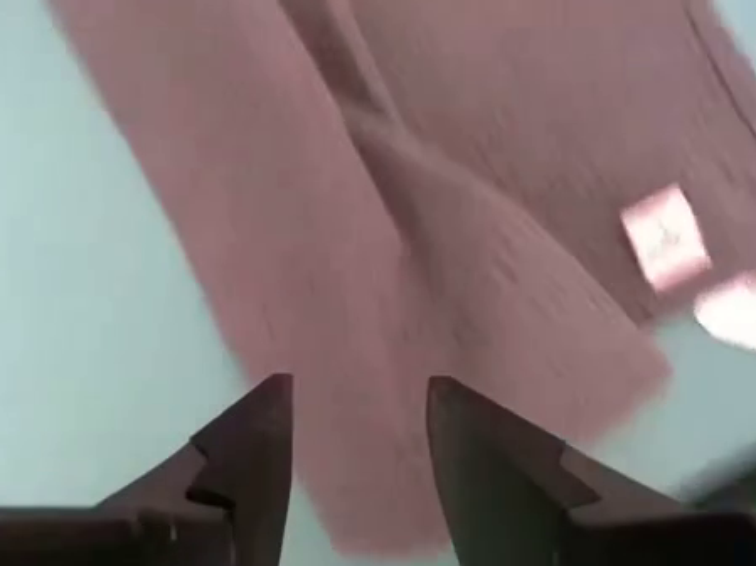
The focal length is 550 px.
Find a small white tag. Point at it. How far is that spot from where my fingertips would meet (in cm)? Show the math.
Where the fingertips would meet: pixel (360, 398), depth ≈ 10.9 cm
Small white tag: pixel (660, 219), depth ≈ 23.3 cm
Forward = object depth - fingertip depth = 23.3 - 10.9 = 12.4 cm
Right of the fingertips ≈ 14.2 cm
Down from the fingertips ≈ -5.6 cm
Straight-line distance = sqrt(forward^2 + right^2 + down^2) = sqrt(12.4^2 + 14.2^2 + (-5.6)^2) = 19.7 cm
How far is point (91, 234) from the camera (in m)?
0.252
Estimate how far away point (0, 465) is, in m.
0.250
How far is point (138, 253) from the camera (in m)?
0.251
